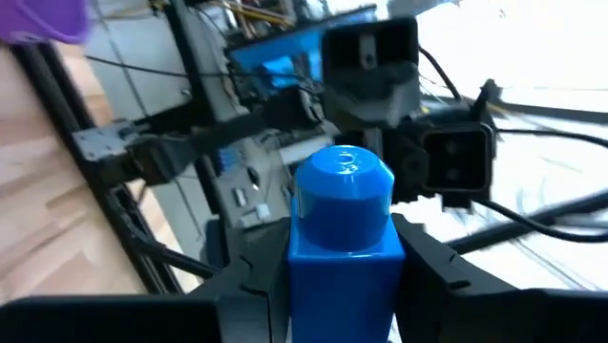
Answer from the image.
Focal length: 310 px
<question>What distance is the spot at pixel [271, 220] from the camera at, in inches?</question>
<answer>91.8 inches.</answer>
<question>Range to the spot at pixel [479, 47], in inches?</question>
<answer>114.7 inches.</answer>
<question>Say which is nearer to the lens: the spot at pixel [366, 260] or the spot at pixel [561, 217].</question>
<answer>The spot at pixel [366, 260].</answer>
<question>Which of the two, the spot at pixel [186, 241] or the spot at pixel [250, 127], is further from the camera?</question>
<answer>The spot at pixel [186, 241].</answer>
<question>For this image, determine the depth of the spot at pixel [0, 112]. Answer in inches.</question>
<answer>16.7 inches.</answer>
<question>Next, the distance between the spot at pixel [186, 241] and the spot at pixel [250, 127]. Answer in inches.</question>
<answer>90.3 inches.</answer>
